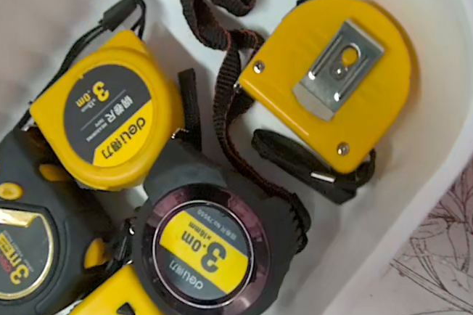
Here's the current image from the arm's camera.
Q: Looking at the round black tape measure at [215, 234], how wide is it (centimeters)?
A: Approximately 6.0cm.
